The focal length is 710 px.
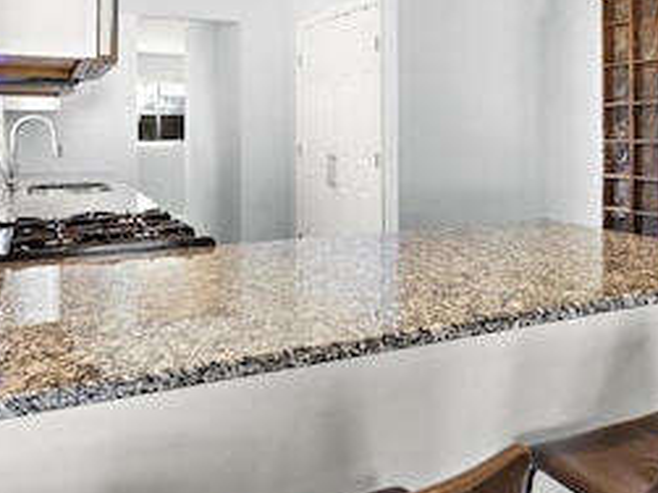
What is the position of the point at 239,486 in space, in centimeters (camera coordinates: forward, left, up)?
(143, 15, -42)

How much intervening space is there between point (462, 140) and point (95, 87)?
3507 mm

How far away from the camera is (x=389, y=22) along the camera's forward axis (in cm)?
447

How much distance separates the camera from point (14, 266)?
1.83 metres

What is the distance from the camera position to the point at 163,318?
125 cm

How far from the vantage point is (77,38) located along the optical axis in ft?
4.02

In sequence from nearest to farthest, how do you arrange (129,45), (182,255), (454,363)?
(454,363)
(182,255)
(129,45)

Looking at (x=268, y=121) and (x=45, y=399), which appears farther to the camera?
(x=268, y=121)

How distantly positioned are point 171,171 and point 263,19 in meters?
2.41

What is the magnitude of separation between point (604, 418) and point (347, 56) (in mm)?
3811

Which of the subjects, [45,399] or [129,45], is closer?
[45,399]

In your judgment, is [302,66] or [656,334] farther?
[302,66]

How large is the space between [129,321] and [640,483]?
954mm

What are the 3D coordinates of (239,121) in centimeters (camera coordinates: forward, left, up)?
(634, 76, 113)

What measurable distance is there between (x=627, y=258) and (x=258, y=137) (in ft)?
16.4

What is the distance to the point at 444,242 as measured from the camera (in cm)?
189

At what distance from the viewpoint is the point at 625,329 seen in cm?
173

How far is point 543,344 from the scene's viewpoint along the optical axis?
1650 millimetres

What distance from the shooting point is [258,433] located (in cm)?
143

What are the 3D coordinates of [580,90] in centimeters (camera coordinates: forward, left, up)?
(488, -183, 113)

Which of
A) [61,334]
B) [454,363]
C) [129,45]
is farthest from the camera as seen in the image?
[129,45]

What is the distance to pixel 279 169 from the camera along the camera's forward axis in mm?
6488

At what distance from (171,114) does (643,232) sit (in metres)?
6.34
